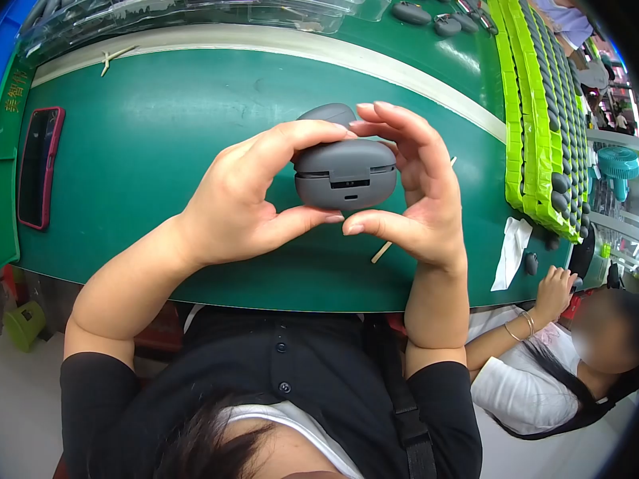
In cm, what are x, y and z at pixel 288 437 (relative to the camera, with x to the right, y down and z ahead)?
(-2.2, 17.1, 16.1)

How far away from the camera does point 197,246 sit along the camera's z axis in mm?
151

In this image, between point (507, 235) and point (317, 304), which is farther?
point (507, 235)

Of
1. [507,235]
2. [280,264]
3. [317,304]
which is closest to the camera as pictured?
[280,264]

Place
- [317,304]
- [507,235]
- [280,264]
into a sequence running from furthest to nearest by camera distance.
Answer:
[507,235], [317,304], [280,264]

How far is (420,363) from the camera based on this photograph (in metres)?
0.28

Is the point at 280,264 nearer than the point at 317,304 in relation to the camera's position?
Yes

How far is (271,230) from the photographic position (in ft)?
0.53

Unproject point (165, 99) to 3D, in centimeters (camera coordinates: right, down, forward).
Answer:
(-15.9, -15.4, 19.3)

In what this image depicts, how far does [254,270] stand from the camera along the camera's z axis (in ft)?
0.86

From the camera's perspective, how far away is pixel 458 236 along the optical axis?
0.595 ft

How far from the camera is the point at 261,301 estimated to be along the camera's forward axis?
0.28 m

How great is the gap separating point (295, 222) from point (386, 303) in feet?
0.71

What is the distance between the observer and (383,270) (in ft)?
0.99

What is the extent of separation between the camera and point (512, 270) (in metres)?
0.39

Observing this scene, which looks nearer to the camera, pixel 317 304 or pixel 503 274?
pixel 317 304

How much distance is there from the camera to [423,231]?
0.17 meters

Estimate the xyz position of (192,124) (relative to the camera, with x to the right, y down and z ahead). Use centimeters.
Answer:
(-12.8, -12.1, 20.9)

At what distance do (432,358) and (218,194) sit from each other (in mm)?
315

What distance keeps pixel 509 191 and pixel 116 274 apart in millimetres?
548

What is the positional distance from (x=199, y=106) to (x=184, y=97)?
0.074 ft

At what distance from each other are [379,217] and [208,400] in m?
0.19

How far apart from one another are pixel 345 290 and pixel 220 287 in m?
0.15
